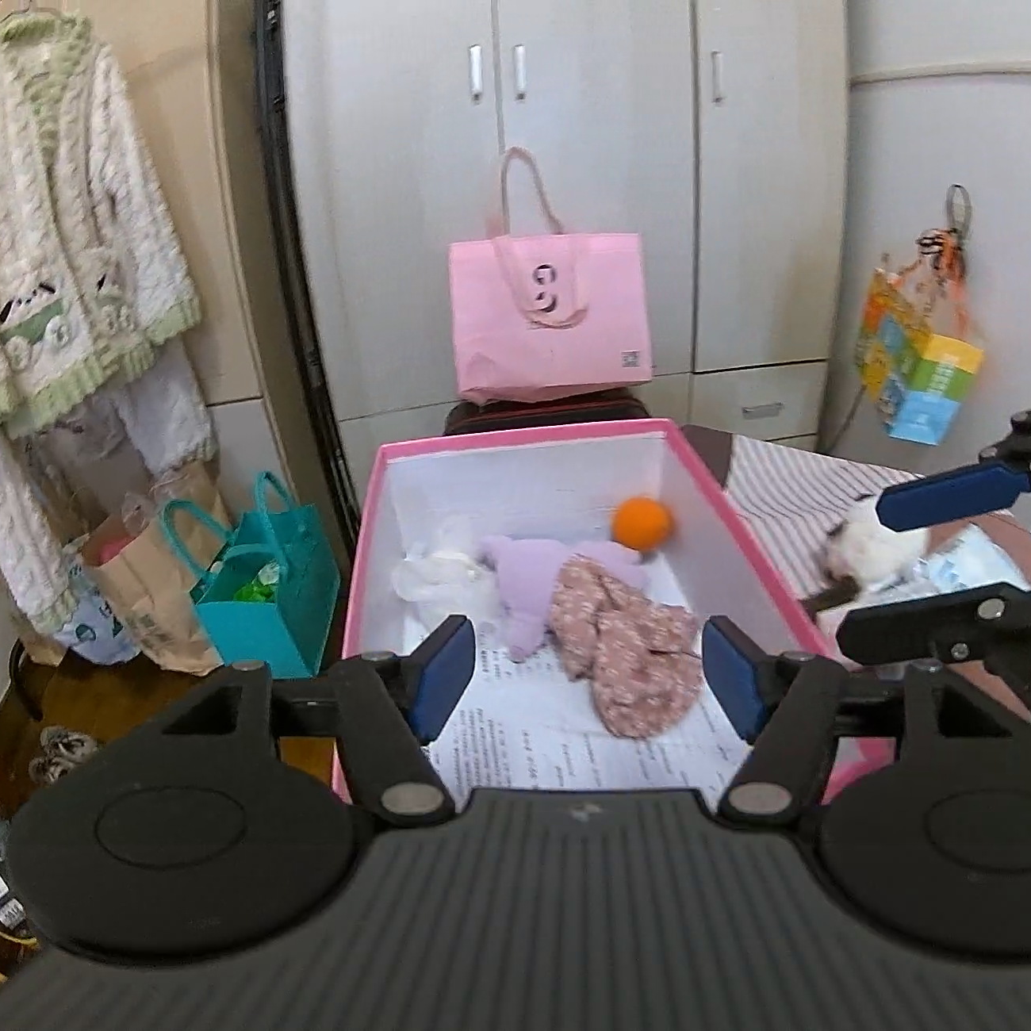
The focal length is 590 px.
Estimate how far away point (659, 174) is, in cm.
94.4
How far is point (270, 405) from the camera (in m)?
1.098
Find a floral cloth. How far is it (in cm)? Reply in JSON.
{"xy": [632, 647], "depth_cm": 31.0}
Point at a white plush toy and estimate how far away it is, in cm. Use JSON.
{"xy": [882, 548], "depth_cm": 37.7}
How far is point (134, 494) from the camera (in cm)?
90.2
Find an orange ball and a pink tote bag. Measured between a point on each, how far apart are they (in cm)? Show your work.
Orange ball: pixel (641, 524), depth ≈ 42.2 cm
Pink tote bag: pixel (549, 318), depth ≈ 91.7 cm
Offset in the image plane ≈ 31.2 cm
Depth offset = 91.7 - 42.2 = 49.5 cm
Total distance = √(offset in the image plane² + depth offset²) = √(31.2² + 49.5²) = 58.5 cm
